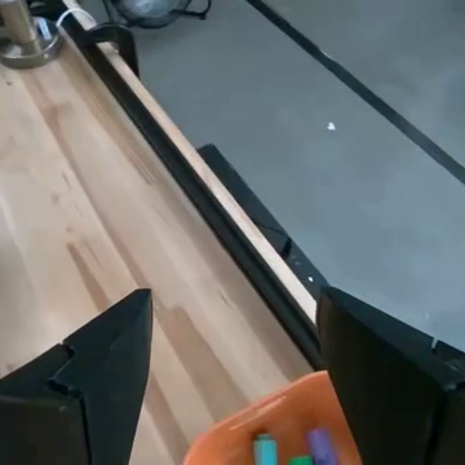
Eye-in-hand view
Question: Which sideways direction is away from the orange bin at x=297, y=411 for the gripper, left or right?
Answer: left

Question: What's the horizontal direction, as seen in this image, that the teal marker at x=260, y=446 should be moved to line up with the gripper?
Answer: left

